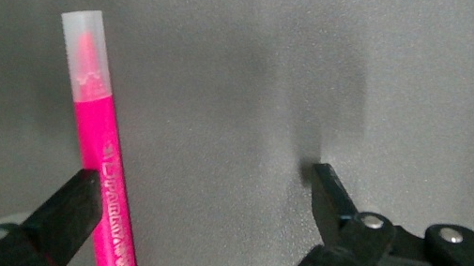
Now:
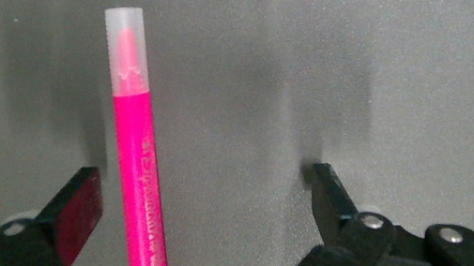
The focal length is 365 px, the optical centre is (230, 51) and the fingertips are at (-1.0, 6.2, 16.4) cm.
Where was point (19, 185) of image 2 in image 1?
[0, 186]
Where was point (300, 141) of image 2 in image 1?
[296, 140]
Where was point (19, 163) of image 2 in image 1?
out of view
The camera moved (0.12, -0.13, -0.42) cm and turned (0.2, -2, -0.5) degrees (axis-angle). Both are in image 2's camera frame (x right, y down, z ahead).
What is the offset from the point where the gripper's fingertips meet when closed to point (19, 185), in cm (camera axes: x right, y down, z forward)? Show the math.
Same point in image 1: (0, 186)
Lens distortion: small
With the camera's turn undone = (0, 186) rotated by (-0.2, 2, 0.5) degrees = (16, 183)
Disparity in x = 16 − 19 = -3 px, too small to triangulate
Estimated depth ≈ 16.5 cm
Right of the camera ≈ -9.7 cm
Down from the camera ≈ 6.2 cm
From the fingertips = (right, down, depth) − fingertips = (-9.7, 6.2, 16.5) − (-1.0, 6.2, 16.4) = (-8.7, 0.0, 0.1) cm
Between the fingers? no
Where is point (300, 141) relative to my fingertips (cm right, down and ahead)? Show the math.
Same point in image 1: (296, 140)
Lens distortion: small
With the camera's turn undone = (296, 140) rotated by (-0.2, 2, 0.5) degrees = (309, 143)
Disparity in x = 309 − 300 = 9 px, too small to triangulate
Estimated depth ≈ 15.3 cm
Right of the camera = (x − centre x) × depth ÷ focal length = (300 − 230) × 15.3 ÷ 365 = 2.9 cm
Down from the camera = (y − centre y) × depth ÷ focal length = (141 − 51) × 15.3 ÷ 365 = 3.8 cm
From the fingertips = (right, down, depth) − fingertips = (2.9, 3.8, 15.3) − (-1.0, 6.2, 16.4) = (3.9, -2.4, -1.1) cm
Between the fingers? no
